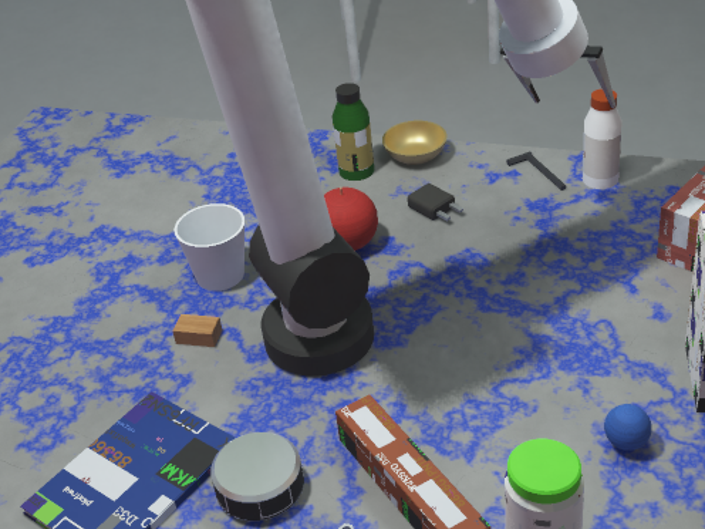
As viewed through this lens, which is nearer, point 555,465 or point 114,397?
point 555,465

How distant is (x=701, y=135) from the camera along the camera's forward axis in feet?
8.813

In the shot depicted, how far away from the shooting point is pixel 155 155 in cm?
155.2

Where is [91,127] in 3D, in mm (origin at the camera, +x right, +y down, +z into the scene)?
(-384, -202, 1631)

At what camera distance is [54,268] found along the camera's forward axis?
4.503 feet

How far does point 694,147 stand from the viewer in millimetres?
2652

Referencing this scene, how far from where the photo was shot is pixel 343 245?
3.679 ft

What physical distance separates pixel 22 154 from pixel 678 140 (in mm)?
1664

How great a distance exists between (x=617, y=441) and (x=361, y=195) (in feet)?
1.410

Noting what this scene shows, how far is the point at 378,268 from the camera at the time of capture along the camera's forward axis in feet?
4.304

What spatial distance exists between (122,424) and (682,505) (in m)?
0.544

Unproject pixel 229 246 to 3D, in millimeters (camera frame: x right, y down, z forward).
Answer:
(-139, -20, 1263)

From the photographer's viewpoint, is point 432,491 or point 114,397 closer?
point 432,491

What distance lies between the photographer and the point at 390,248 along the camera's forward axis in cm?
133.9

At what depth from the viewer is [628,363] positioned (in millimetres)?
1154

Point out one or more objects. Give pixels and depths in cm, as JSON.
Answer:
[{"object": "bowl", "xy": [414, 141], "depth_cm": 150.3}]

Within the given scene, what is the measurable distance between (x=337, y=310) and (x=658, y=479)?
0.347 meters
